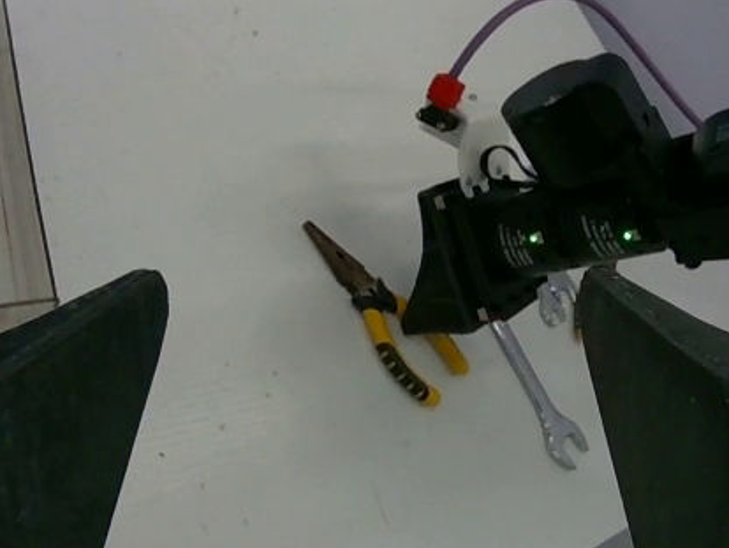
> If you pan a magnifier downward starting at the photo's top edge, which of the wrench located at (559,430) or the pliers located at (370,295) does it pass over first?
the pliers
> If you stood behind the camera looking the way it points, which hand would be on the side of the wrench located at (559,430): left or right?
right
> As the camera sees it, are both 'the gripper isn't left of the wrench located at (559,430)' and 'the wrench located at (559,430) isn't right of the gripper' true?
no
